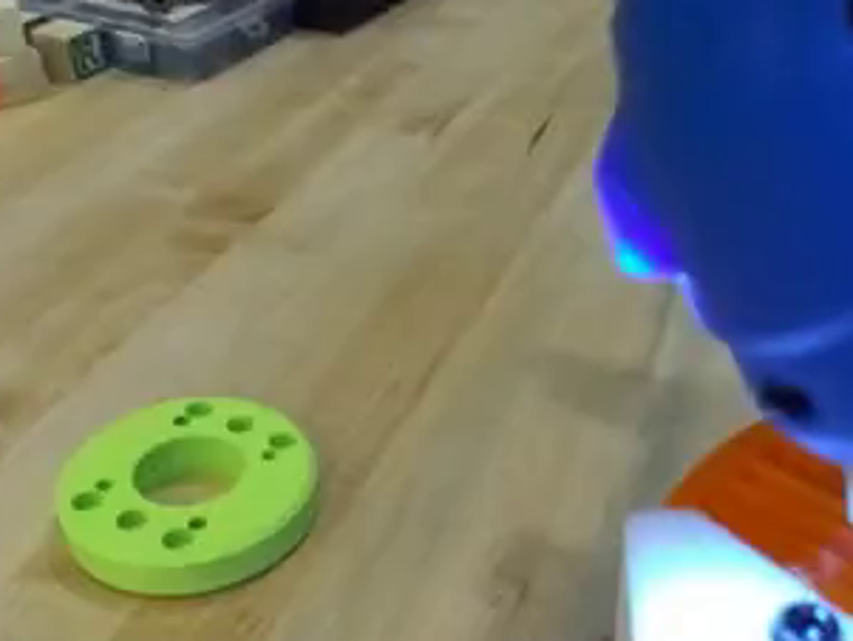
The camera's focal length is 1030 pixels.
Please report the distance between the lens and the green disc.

38.4 centimetres

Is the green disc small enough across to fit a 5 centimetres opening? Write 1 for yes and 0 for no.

0

